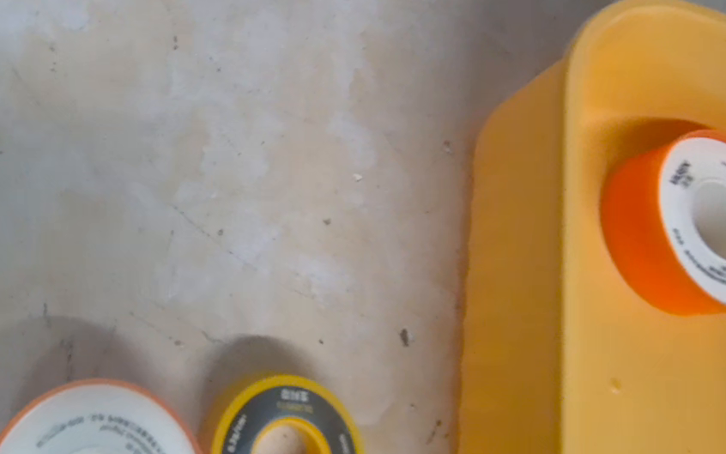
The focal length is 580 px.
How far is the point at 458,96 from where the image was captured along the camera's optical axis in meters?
0.279

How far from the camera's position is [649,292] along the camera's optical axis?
0.284m

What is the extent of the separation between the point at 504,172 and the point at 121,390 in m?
0.158

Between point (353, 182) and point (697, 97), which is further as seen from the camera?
point (697, 97)

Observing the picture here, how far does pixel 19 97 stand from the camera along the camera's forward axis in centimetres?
18.9

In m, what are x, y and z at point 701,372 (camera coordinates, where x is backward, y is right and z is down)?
(-0.295, 0.130, 0.054)

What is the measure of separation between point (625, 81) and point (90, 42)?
8.47 inches

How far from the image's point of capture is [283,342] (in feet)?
0.725

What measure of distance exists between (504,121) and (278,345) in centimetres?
12.0

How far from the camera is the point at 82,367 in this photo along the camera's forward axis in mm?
185

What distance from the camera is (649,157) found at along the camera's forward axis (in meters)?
0.281

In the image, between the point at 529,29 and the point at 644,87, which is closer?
the point at 644,87

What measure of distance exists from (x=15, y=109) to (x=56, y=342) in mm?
83

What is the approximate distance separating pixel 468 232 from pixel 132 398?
15.4 centimetres

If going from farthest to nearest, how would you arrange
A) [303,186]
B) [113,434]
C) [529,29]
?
1. [529,29]
2. [303,186]
3. [113,434]

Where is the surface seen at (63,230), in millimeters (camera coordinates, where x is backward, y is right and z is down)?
(-189, -107, 2)

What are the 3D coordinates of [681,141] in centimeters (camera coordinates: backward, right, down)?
(-28.1, 12.1, -3.4)

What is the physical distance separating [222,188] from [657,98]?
0.181 metres

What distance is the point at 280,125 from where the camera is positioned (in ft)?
0.776

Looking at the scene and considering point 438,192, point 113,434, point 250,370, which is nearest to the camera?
point 113,434

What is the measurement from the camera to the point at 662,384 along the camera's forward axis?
0.285m

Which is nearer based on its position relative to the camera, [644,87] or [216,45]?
[216,45]

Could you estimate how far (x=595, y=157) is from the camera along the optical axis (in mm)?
290
